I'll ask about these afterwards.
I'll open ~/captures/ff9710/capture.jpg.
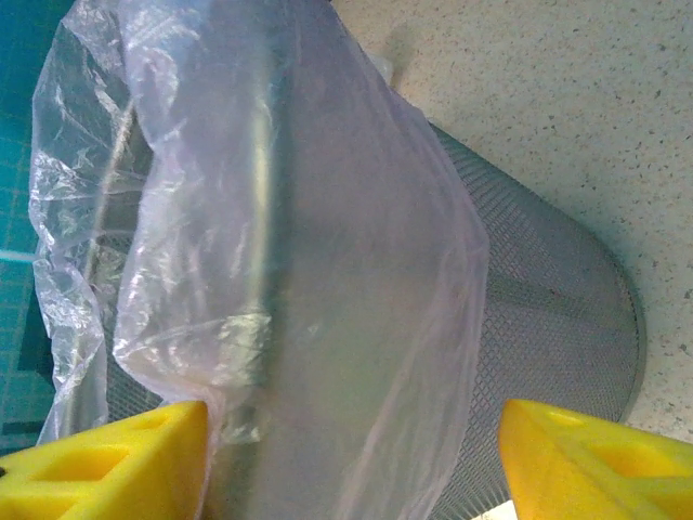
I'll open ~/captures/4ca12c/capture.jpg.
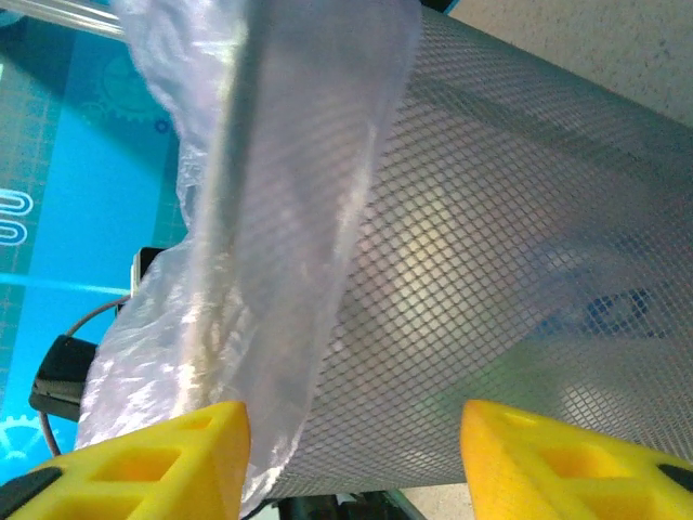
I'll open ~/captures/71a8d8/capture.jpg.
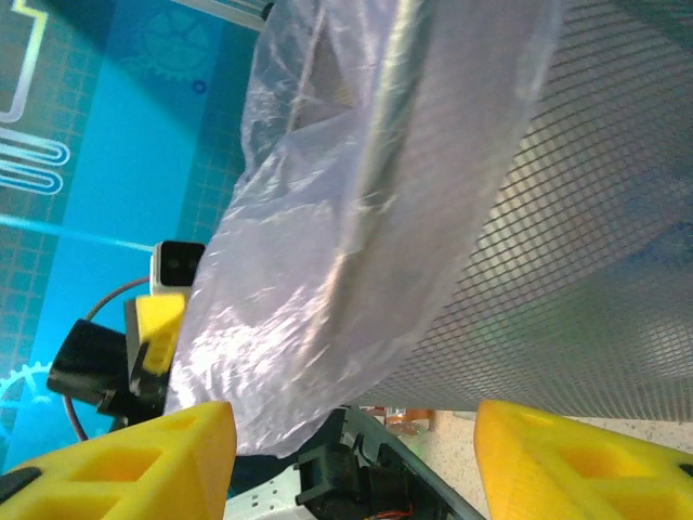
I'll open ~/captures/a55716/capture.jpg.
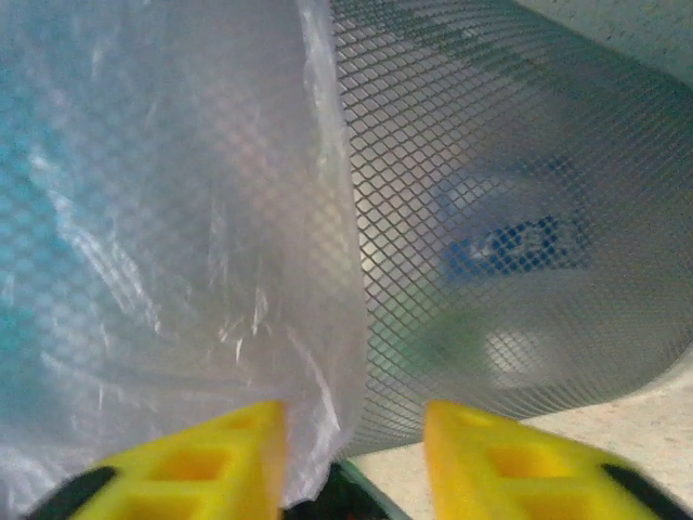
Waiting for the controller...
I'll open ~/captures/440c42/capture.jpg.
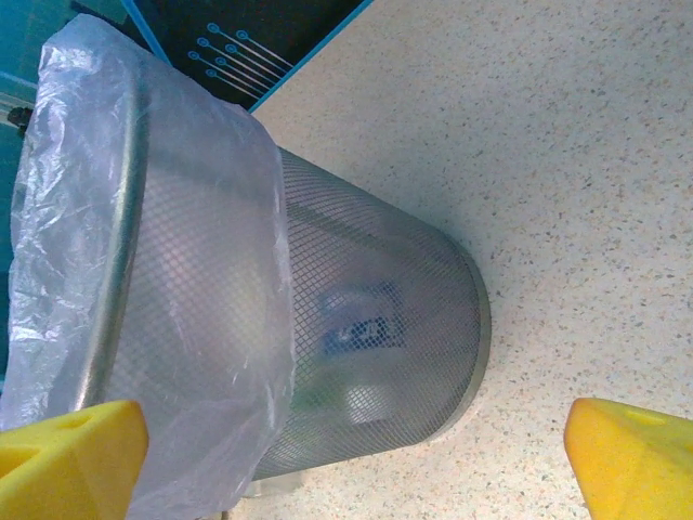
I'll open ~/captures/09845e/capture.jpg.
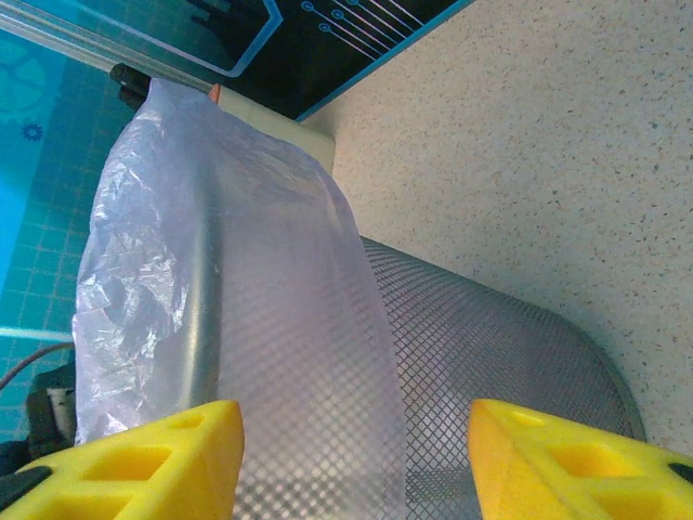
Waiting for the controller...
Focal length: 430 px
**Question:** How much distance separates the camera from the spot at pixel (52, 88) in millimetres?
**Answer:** Around 707 millimeters.

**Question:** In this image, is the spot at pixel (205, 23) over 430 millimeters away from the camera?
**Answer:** Yes.

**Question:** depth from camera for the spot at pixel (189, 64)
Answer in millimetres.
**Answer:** Around 763 millimeters.

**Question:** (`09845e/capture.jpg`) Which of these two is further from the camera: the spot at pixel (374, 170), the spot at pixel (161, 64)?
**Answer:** The spot at pixel (161, 64).

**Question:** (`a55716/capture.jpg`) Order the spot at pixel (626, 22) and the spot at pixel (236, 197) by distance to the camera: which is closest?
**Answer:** The spot at pixel (236, 197).

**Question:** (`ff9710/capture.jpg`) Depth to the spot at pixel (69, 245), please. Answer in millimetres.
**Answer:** Around 258 millimeters.

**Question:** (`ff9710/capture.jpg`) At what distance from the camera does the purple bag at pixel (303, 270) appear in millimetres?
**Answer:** Around 82 millimeters.

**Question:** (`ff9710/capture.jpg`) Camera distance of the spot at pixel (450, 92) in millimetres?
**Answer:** Around 425 millimeters.

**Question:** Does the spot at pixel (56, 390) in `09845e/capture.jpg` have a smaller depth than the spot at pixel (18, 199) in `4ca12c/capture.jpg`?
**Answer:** Yes.

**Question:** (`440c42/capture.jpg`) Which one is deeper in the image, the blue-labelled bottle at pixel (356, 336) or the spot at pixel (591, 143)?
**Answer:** The spot at pixel (591, 143).

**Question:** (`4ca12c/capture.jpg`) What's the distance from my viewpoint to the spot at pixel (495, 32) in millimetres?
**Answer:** Around 511 millimeters.

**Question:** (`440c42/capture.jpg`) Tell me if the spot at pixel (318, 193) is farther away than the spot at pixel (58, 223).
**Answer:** Yes.

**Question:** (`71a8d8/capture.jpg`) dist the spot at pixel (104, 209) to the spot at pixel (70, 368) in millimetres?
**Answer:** Around 483 millimeters.

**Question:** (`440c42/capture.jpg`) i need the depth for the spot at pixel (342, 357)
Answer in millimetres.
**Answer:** Around 230 millimeters.

